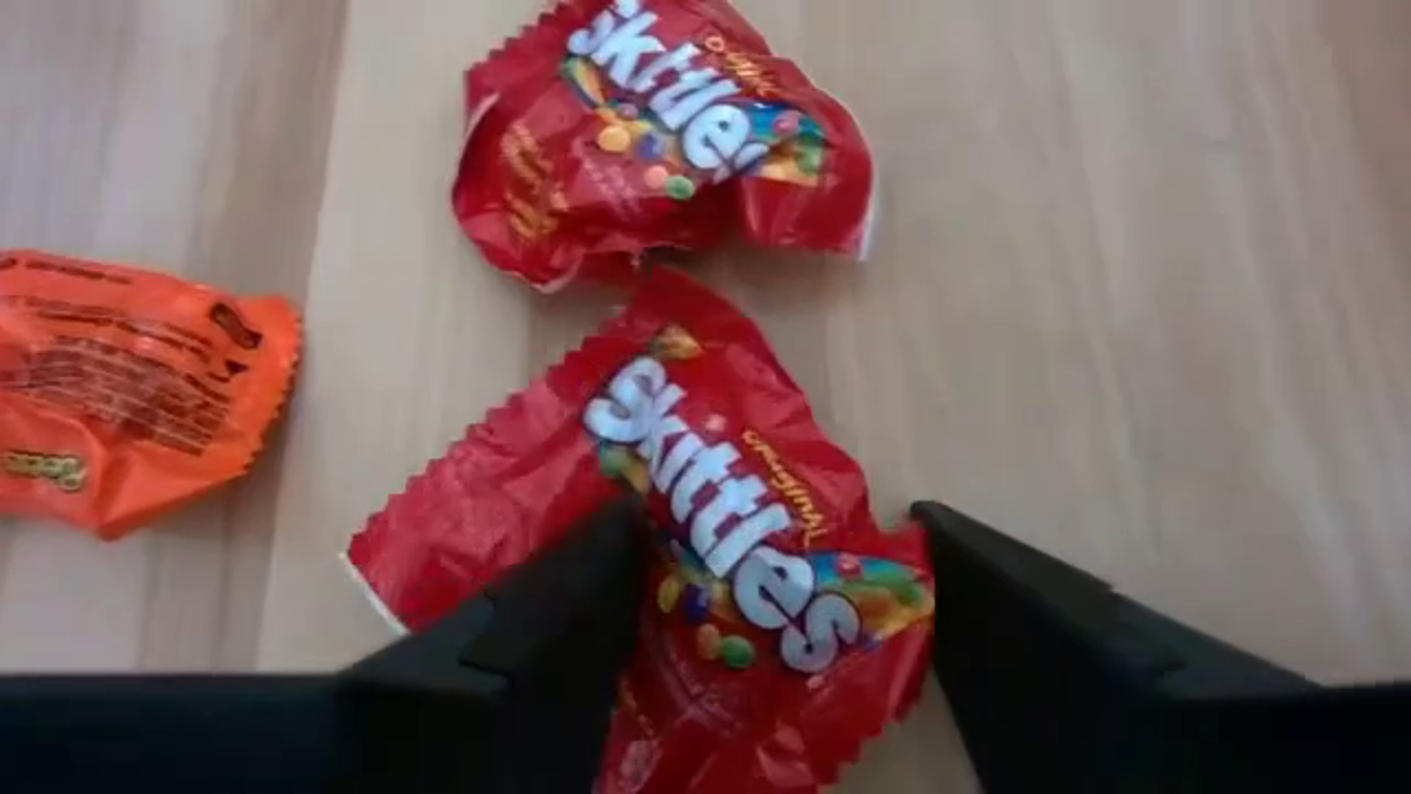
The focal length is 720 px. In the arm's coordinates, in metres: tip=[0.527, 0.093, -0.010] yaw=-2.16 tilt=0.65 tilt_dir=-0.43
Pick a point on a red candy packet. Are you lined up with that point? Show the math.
Red candy packet: pixel (658, 140)
Where the gripper would land if lowered vertically: (777, 524)
Error right in the picture ≈ -0.015 m
Error up in the picture ≈ 0.050 m
Picture right, in the arm's axes = (cos(yaw), sin(yaw)) = (cos(-2.16), sin(-2.16)) = (-0.556, -0.831)
Picture up, in the arm's axes = (-sin(yaw), cos(yaw)) = (0.831, -0.556)
Move = error right × picture right + error up × picture up = -0.015 × (-0.556, -0.831) + 0.050 × (0.831, -0.556) = (0.050, -0.015) m
New position = tip + move = (0.527, 0.093) + (0.050, -0.015) = (0.577, 0.078) m
Distance to move = √(0.050² + (-0.015)²) = 0.052 m
Lined up (within 0.02 m)? 0.052 ≥ 0.02, so no
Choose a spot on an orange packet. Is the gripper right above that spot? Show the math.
Orange packet: pixel (148, 362)
Where the gripper would land if lowered vertically: (777, 524)
Error right in the picture ≈ -0.088 m
Error up in the picture ≈ 0.020 m
Picture right, in the arm's axes = (cos(yaw), sin(yaw)) = (cos(-2.16), sin(-2.16)) = (-0.556, -0.831)
Picture up, in the arm's axes = (-sin(yaw), cos(yaw)) = (0.831, -0.556)
Move = error right × picture right + error up × picture up = -0.088 × (-0.556, -0.831) + 0.020 × (0.831, -0.556) = (0.066, 0.062) m
New position = tip + move = (0.527, 0.093) + (0.066, 0.062) = (0.593, 0.155) m
Distance to move = √(0.066² + 0.062²) = 0.091 m
Lined up (within 0.02 m)? 0.091 ≥ 0.02, so no
